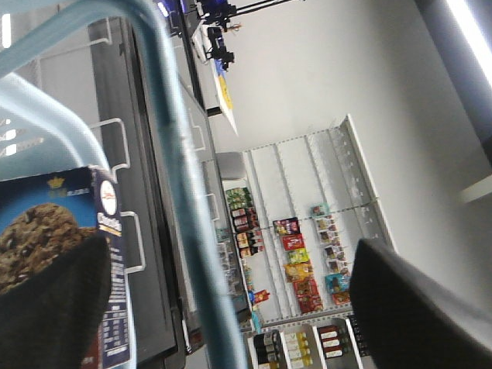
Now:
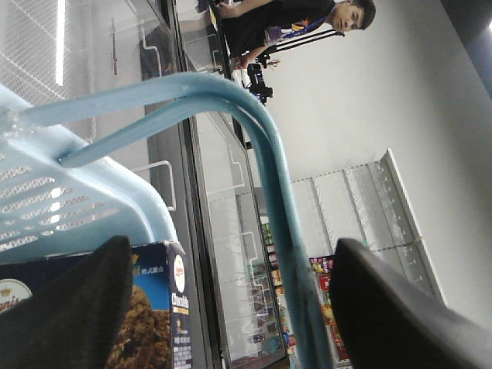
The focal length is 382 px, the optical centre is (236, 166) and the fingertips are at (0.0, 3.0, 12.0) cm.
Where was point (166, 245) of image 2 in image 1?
[91, 169]
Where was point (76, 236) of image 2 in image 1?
[0, 167]
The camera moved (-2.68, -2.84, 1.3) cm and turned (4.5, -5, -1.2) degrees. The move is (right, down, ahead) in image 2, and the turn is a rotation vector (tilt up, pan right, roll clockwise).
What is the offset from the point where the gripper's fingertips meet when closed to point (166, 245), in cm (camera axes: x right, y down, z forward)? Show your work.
In image 1: (91, 169)
Lens distortion: small
Without the rotation = (91, 169) rotated by (-4.5, 5, 1.2) degrees = (127, 196)
Parallax in y = 196 − 245 = -49 px
Pixels from centre = 196 − 166 = 30 px
Depth = (focal length × move down − pixels from centre × move ahead) / parallax = (382 × (-2.84) − 30 × 1.3) / (-49) = (-1084.88 − 39) / (-49) = -1123.88 / (-49) = 22.9 cm
Right of the camera = (x − centre x) × depth / focal length = (166 − 236) × 22.9 / 382 = -4.2 cm
Down from the camera = (y − centre y) × depth / focal length = (245 − 166) × 22.9 / 382 = 4.7 cm
Offset = (right, down, depth) − fingertips = (-4.2, 4.7, 22.9) − (0.0, 3.0, 12.0) = (-4.2, 1.7, 10.9) cm
Would the fingertips close on that exact spot? no
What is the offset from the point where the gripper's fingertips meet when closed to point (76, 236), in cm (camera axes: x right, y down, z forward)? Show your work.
In image 1: (0, 167)
Lens distortion: small
Without the rotation = (0, 167) rotated by (-4.5, 5, 1.2) degrees = (43, 192)
Parallax in y = 192 − 236 = -44 px
Pixels from centre = 192 − 166 = 26 px
Depth = (focal length × move down − pixels from centre × move ahead) / parallax = (382 × (-2.84) − 26 × 1.3) / (-44) = (-1084.88 − 33.8) / (-44) = -1118.68 / (-44) = 25.4 cm
Right of the camera = (x − centre x) × depth / focal length = (76 − 236) × 25.4 / 382 = -10.6 cm
Down from the camera = (y − centre y) × depth / focal length = (236 − 166) × 25.4 / 382 = 4.7 cm
Offset = (right, down, depth) − fingertips = (-10.6, 4.7, 25.4) − (0.0, 3.0, 12.0) = (-10.6, 1.7, 13.4) cm
Would the fingertips close on that exact spot? no
